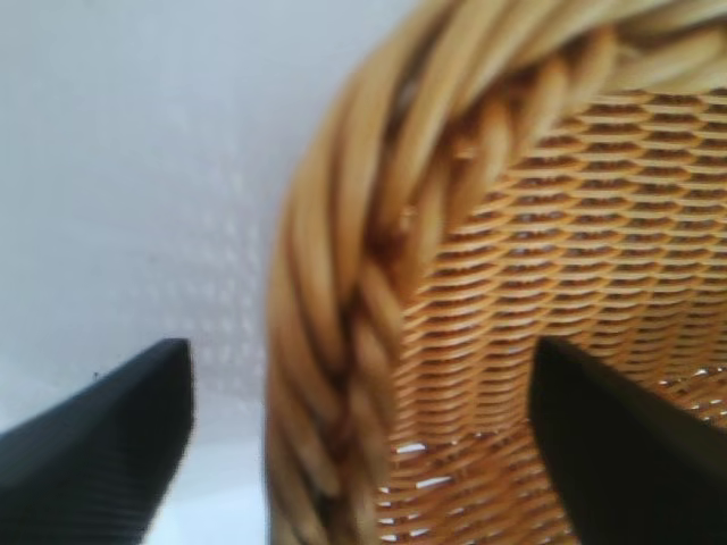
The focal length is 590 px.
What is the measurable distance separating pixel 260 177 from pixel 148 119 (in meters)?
0.029

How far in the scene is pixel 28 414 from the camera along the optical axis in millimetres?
157

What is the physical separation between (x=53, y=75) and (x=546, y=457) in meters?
0.126

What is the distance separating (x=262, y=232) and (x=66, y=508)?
0.089 m

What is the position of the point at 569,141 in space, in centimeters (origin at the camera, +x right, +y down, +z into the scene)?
(5.1, -3.0, 15.0)

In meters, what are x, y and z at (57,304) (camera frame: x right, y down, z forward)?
(-0.077, 0.012, 0.145)

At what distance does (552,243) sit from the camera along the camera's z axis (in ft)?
0.545

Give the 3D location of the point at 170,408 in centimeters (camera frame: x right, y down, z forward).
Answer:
(-3.7, 2.8, 11.0)

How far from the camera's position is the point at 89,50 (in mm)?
121

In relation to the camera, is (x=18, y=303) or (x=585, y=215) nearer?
(x=18, y=303)

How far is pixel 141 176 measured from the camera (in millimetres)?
137

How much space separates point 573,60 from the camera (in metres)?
0.136

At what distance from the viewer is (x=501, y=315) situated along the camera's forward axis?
0.173 m

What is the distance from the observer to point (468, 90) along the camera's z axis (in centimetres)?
13.0

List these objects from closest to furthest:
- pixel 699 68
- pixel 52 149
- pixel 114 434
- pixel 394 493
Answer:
pixel 114 434, pixel 52 149, pixel 699 68, pixel 394 493

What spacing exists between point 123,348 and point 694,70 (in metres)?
0.165

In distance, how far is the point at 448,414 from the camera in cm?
18.7

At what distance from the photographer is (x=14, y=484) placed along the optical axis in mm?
66

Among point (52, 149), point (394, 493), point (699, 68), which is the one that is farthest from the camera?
point (394, 493)

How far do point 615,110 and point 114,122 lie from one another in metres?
0.121

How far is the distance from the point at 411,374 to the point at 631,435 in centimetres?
9.1

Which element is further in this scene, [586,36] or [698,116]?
[698,116]

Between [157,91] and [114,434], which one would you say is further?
[157,91]
